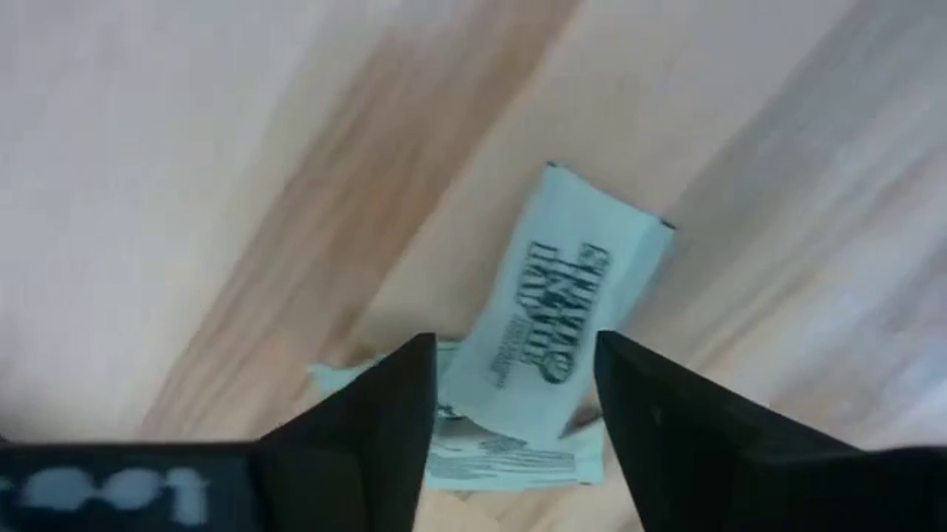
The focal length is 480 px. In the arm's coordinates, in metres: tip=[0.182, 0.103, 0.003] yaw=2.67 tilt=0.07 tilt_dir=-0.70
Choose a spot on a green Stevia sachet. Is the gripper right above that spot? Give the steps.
Green Stevia sachet: at (555, 319)
Where the gripper would land: (521, 342)
Error right in the picture ≈ 0.008 m
Error up in the picture ≈ 0.006 m
Picture right, in the arm's axes = (cos(yaw), sin(yaw)) = (cos(2.67), sin(2.67)) = (-0.891, 0.454)
Picture up, in the arm's axes = (-sin(yaw), cos(yaw)) = (-0.454, -0.891)
Move = error right · picture right + error up · picture up = 0.008 · (-0.891, 0.454) + 0.006 · (-0.454, -0.891) = (-0.010, -0.002) m
Target = tip + move = (0.182, 0.103) + (-0.010, -0.002) = (0.172, 0.101) m
Length of the move = √((-0.010)² + (-0.002)²) = 0.010 m
Lined up (within 0.02 m)? 0.010 < 0.02, so yes
